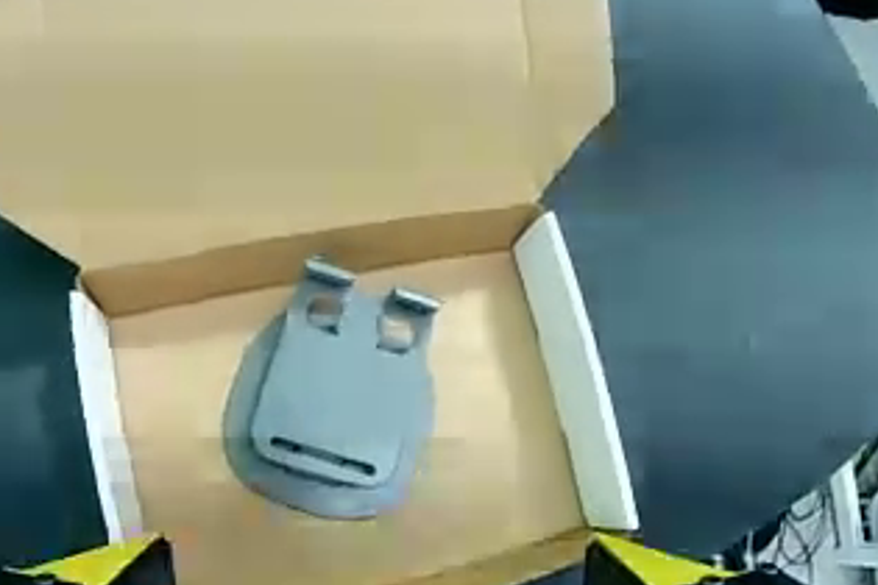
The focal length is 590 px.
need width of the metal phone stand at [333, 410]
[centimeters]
About 8.3 centimeters
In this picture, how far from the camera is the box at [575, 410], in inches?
About 9.5 inches
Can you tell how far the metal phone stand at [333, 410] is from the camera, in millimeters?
About 222 millimeters
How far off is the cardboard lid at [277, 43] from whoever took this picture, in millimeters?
About 193 millimeters
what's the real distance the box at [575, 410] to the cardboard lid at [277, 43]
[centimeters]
About 19.0 centimeters
